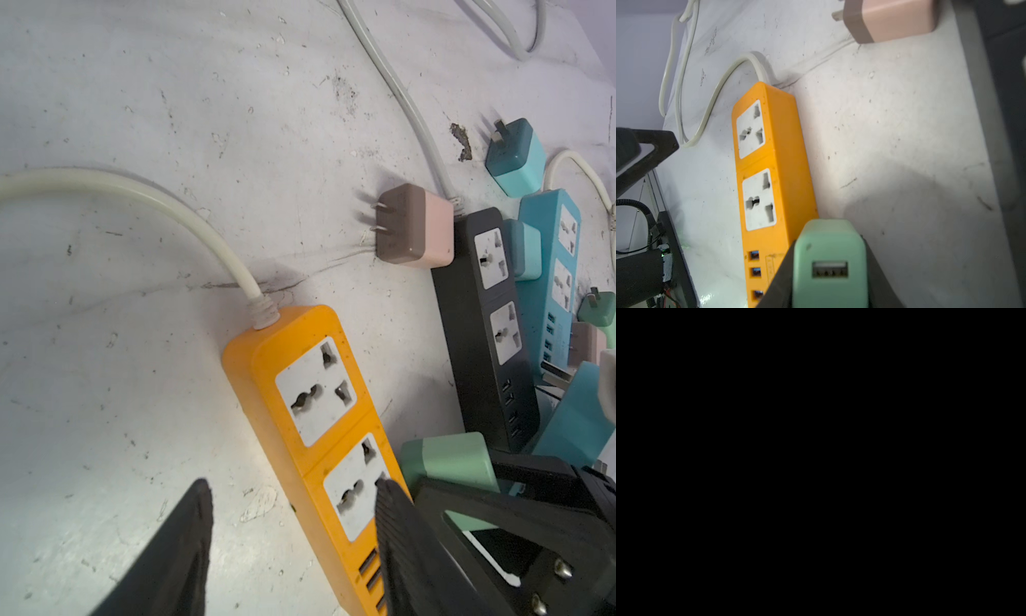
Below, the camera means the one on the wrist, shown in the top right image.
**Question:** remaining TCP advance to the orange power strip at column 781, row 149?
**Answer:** 4.4 cm.

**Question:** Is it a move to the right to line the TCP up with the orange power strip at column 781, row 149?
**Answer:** No.

